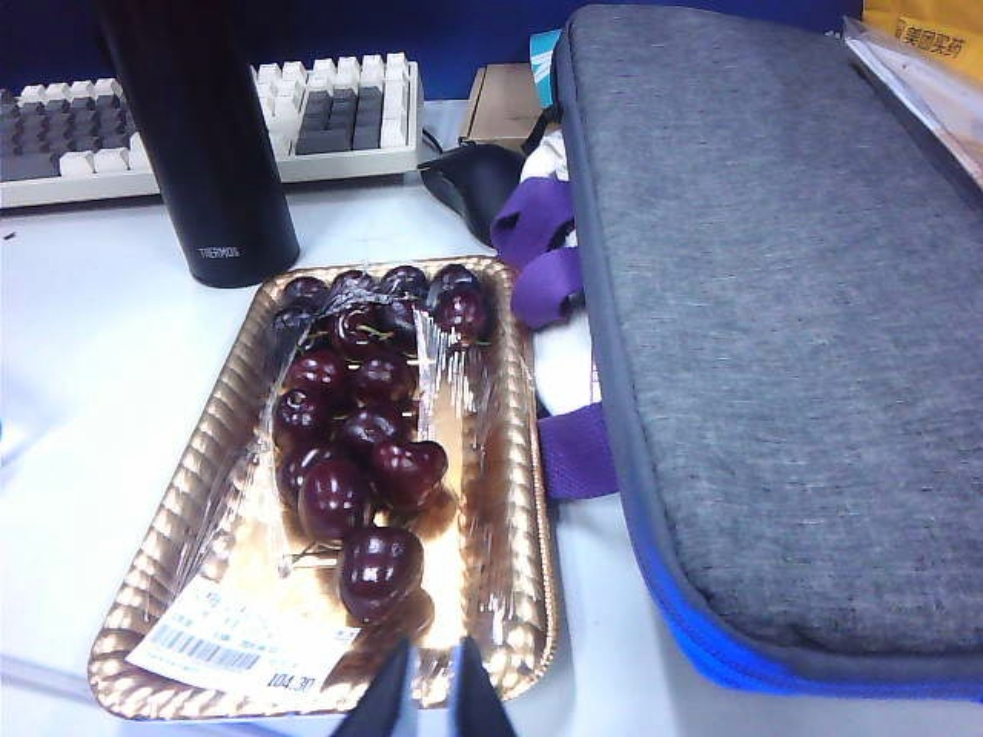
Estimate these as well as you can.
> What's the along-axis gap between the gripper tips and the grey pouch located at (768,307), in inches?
6 inches
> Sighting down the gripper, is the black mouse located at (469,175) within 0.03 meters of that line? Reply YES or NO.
NO
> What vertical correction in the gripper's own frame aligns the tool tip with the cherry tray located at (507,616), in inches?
4 inches down
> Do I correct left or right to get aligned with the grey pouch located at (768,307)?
right
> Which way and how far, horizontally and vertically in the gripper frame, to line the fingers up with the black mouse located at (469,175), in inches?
1 inch to the left; 2 inches down
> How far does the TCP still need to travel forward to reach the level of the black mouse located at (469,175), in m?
0.39 meters
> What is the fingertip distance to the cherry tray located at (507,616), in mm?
129 millimeters
